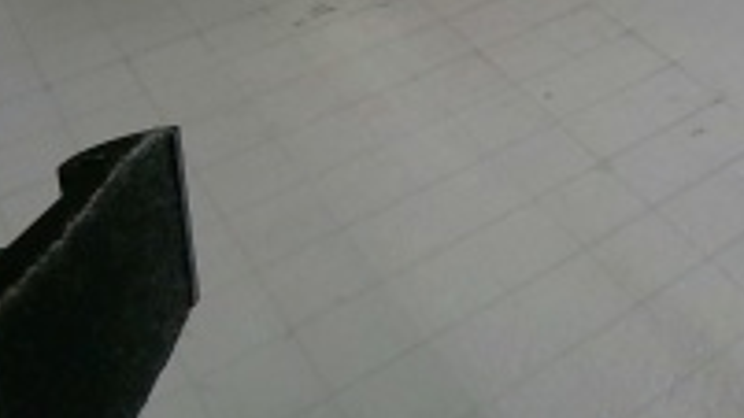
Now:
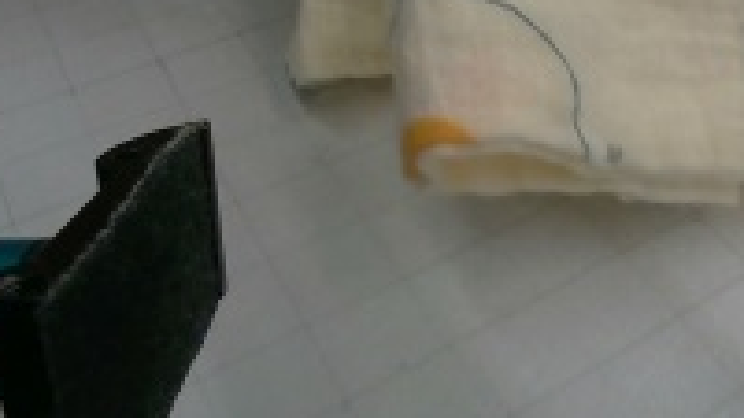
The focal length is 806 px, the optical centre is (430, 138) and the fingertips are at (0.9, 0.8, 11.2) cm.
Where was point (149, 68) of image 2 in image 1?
[118, 67]
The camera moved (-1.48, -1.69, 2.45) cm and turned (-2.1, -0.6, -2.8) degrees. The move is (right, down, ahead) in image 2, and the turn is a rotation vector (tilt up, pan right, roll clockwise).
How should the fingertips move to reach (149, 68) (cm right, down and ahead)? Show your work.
Match in image 1: (118, 67)
Lens distortion: small
Corrected for the turn = (118, 67) rotated by (2.1, 0.6, 2.8) degrees = (131, 22)
Disparity in y = 22 − 68 = -46 px
Pixels from centre = 22 − 138 = -116 px
Depth = (focal length × move down − pixels from centre × move ahead) ÷ disparity = (806 × (-1.69) − (-116) × 2.45) ÷ (-46) = (-1362.14 − (-284.2)) ÷ (-46) = -1077.94 ÷ (-46) = 23.4 cm
Right of the camera = (x − centre x) × depth ÷ focal length = (149 − 430) × 23.4 ÷ 806 = -8.2 cm
Down from the camera = (y − centre y) × depth ÷ focal length = (68 − 138) × 23.4 ÷ 806 = -2.0 cm
Offset = (right, down, depth) − fingertips = (-8.2, -2.0, 23.4) − (0.9, 0.8, 11.2) = (-9.1, -2.8, 12.2) cm
Between the fingers? no
